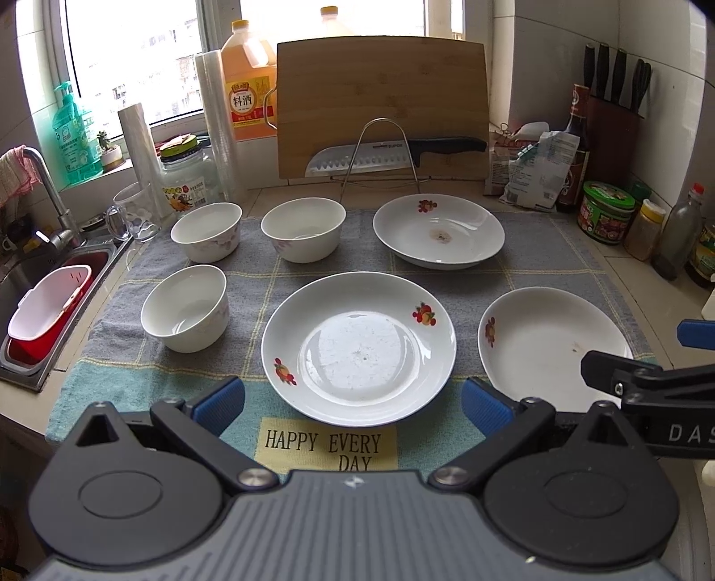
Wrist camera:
Query: Estimate the camera's range to the knife near (393, 152). Use cm. A rough figure will do.
Result: 49cm
Query: Relative to the camera, is the point at (457, 523) nearer than the point at (499, 46)?
Result: yep
Query: Find the difference in distance from the camera, the point at (583, 56) versus the point at (452, 395). Use cm. A rough figure will do.
Result: 11cm
